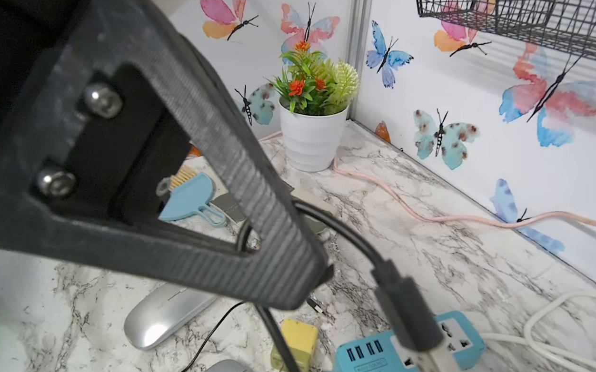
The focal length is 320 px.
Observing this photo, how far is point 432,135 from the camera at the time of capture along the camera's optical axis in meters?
0.66

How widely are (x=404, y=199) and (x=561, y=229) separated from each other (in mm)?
235

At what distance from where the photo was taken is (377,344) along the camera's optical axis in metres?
0.32

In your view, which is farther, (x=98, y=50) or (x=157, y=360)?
(x=157, y=360)

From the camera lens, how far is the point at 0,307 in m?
0.38

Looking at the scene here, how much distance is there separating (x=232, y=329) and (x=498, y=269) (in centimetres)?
37.6

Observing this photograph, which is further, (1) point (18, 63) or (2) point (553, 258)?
(2) point (553, 258)

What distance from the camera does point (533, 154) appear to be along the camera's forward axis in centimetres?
50.0

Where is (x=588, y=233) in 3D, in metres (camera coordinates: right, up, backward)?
(0.423, -0.065, -0.454)

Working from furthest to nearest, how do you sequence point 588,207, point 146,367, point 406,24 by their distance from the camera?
point 406,24
point 588,207
point 146,367

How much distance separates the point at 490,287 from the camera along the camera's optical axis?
422 mm

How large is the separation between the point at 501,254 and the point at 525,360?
16.3cm

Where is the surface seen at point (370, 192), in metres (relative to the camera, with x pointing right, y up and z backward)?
(0.133, -0.014, -0.579)

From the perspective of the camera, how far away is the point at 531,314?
38.9 centimetres

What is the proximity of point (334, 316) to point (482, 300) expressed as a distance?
7.73 inches

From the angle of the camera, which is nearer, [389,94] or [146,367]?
[146,367]

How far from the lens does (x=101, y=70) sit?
0.227ft

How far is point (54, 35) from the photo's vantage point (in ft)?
0.24

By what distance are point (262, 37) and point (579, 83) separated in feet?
1.77

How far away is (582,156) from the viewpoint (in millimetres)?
447

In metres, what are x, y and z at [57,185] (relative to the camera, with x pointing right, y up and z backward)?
(-0.054, 0.000, -0.072)

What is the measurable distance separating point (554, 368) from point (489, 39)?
45.2 centimetres

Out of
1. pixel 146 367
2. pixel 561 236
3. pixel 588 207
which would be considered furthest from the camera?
pixel 561 236
